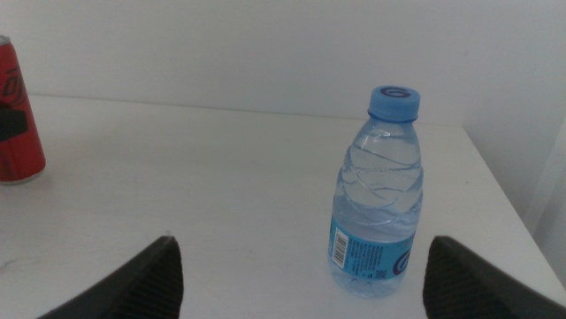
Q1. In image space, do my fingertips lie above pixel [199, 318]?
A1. Yes.

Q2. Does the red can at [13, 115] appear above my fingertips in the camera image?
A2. Yes.

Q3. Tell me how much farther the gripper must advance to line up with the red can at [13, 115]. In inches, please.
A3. 11.3 inches.

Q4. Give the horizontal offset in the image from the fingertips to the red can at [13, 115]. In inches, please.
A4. 10.8 inches left.

